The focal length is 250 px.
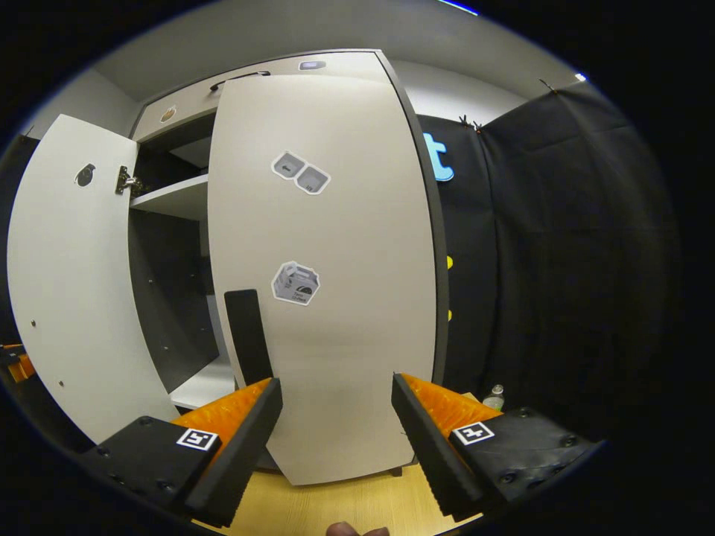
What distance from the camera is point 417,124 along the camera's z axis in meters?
0.280

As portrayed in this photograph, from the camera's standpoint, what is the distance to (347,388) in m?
0.273

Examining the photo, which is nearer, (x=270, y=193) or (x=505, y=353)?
(x=270, y=193)

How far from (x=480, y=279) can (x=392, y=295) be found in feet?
2.912

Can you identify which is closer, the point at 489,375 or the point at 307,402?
the point at 307,402

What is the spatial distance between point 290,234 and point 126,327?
0.351m

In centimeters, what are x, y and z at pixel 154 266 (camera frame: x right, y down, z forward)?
(-41.4, -0.8, 36.0)

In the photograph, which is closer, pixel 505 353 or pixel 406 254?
pixel 406 254

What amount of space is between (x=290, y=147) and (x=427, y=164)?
177 millimetres

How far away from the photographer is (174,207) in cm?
36.7

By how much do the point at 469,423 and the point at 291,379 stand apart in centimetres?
24.5

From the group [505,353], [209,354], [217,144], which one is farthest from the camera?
[505,353]

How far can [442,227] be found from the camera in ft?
0.933

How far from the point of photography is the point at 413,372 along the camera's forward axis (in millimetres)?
285

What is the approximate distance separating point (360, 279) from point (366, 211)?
8.9cm

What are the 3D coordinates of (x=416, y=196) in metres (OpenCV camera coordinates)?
(0.074, -0.100, 0.276)

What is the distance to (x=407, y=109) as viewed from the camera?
27.7 cm

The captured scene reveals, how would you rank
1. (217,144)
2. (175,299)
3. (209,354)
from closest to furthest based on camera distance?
(217,144)
(175,299)
(209,354)

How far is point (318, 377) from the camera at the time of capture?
0.267 meters

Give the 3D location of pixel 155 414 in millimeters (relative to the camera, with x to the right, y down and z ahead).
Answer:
(-363, 312, 236)

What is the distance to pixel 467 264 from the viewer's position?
0.982 metres

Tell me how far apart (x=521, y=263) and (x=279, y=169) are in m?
1.029

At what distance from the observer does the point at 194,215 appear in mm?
478
